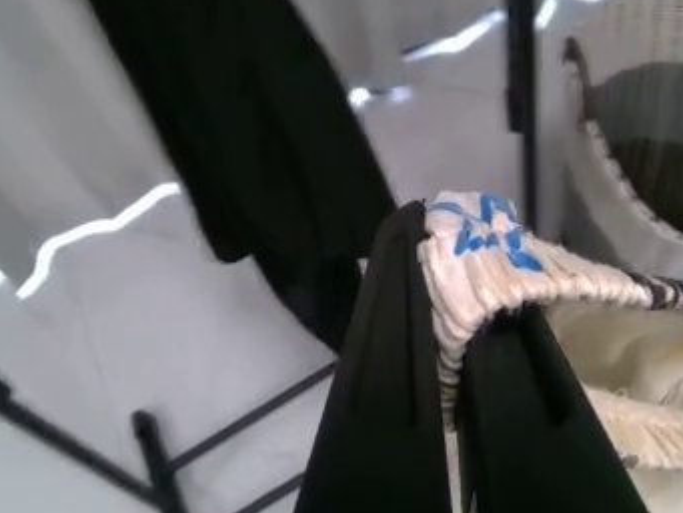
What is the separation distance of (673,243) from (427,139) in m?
0.861

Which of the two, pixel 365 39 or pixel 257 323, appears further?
pixel 365 39

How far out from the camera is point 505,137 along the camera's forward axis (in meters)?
1.478

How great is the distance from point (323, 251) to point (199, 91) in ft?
0.709

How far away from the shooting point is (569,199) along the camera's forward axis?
994 mm

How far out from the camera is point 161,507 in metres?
1.066

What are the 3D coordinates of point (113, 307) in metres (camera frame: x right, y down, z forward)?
(-0.482, 0.108, 1.409)

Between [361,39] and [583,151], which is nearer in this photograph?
[583,151]

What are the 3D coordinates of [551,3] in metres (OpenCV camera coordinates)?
(0.566, -0.680, 1.694)

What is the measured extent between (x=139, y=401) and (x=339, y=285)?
0.683 m

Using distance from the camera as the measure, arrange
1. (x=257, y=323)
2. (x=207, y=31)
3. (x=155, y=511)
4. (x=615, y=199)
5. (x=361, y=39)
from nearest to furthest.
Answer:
1. (x=207, y=31)
2. (x=615, y=199)
3. (x=155, y=511)
4. (x=257, y=323)
5. (x=361, y=39)

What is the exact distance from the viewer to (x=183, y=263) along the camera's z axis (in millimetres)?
1441

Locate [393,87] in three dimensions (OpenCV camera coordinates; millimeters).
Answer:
(134, -427, 1626)

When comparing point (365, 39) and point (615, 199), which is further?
point (365, 39)

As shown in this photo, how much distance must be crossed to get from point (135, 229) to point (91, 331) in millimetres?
269

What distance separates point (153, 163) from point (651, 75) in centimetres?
106.3

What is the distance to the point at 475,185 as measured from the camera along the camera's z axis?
141.6 centimetres

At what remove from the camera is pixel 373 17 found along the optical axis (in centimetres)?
146.7

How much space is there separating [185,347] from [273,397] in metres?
0.227

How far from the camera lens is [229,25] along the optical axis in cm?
49.7

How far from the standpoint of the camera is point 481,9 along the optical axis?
1684 mm

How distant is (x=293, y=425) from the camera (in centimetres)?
115.9

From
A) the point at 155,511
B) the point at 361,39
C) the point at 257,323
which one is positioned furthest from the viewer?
the point at 361,39
